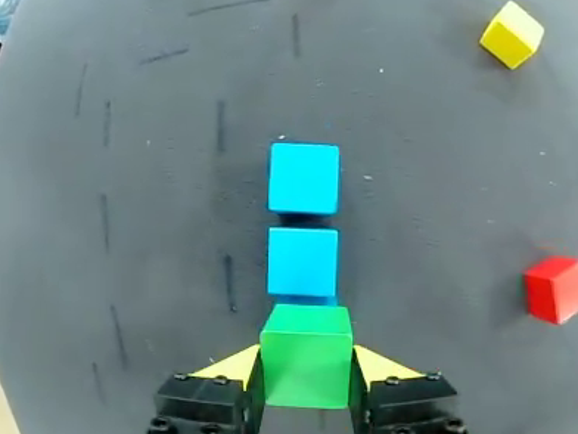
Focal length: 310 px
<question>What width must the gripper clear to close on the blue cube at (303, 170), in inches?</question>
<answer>1.2in</answer>
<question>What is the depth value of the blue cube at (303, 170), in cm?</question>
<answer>13.5cm</answer>
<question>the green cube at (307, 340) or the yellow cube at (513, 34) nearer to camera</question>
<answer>The green cube</answer>
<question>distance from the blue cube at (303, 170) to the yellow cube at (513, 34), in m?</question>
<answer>0.158m</answer>
